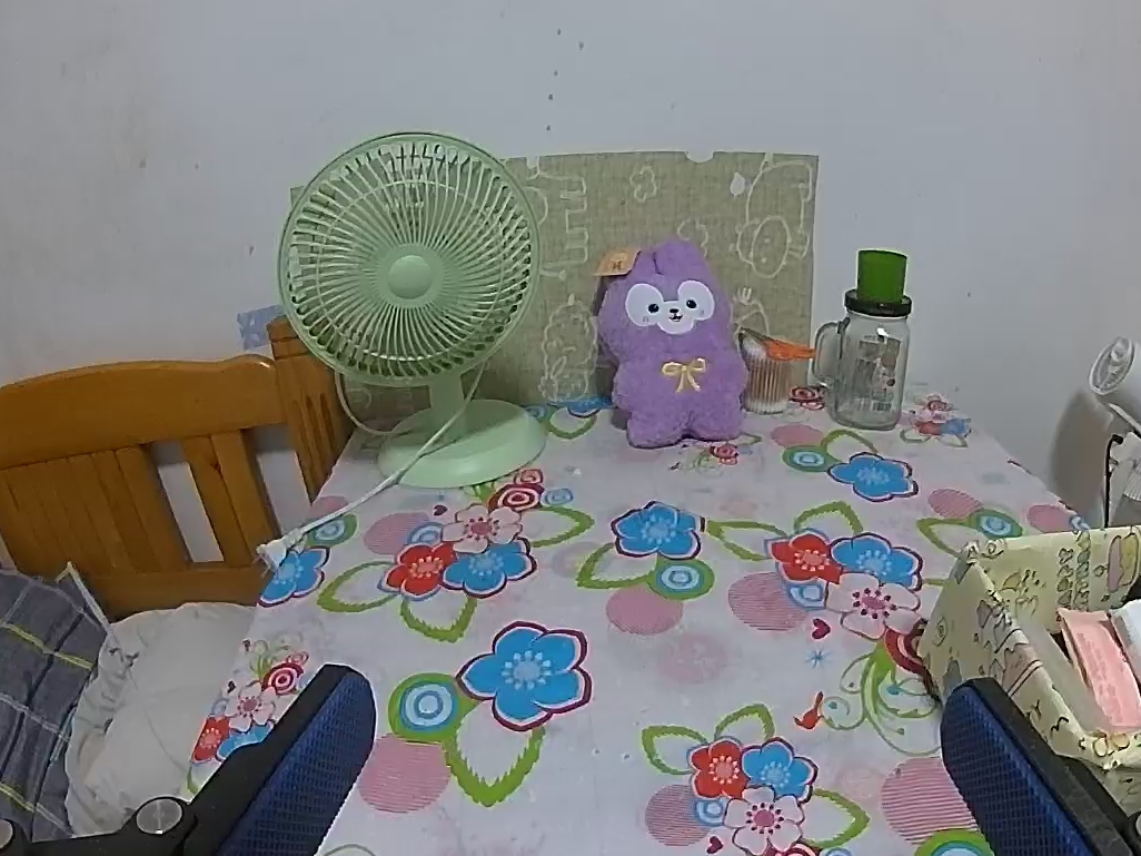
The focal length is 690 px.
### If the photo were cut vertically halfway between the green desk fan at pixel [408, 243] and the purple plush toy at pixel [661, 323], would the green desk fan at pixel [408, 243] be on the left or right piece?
left

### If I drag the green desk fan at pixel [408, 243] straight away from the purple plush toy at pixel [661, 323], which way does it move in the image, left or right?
left

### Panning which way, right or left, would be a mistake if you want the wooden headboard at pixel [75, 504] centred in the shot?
right

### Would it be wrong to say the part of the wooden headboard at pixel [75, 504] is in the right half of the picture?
yes

